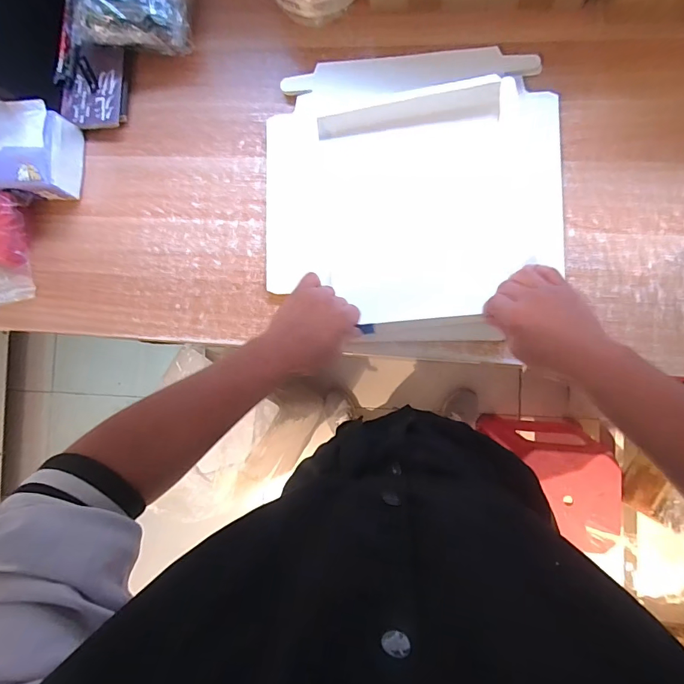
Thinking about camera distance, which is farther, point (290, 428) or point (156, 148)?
point (290, 428)

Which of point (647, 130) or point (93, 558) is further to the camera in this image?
point (647, 130)

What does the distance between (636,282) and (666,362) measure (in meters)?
0.098

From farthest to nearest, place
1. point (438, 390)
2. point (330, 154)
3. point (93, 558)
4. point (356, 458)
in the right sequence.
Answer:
point (438, 390)
point (330, 154)
point (356, 458)
point (93, 558)

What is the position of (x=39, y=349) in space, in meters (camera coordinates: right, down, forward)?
(-1.058, 0.026, 1.401)

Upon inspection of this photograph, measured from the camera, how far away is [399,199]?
500 mm

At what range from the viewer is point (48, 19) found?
52.6cm

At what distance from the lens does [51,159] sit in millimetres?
512

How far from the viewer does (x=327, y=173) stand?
49.7 cm

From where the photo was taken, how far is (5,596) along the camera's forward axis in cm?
20.3

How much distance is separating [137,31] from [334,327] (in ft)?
1.545

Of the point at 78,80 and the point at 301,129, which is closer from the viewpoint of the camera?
the point at 301,129

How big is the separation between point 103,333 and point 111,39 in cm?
37.7

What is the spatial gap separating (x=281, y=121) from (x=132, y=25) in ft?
0.719

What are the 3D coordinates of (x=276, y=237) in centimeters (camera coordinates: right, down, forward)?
(-8.3, -13.2, 50.8)

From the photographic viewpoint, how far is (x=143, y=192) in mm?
551

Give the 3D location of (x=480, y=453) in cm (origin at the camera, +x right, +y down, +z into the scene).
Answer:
(14.9, 12.0, 43.1)

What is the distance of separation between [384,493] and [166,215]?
458 millimetres

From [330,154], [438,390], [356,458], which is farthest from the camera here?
[438,390]

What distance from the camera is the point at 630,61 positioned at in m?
0.468

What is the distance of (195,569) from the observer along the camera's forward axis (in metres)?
0.242

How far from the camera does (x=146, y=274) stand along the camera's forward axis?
0.543 m

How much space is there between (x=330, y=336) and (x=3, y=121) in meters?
0.507
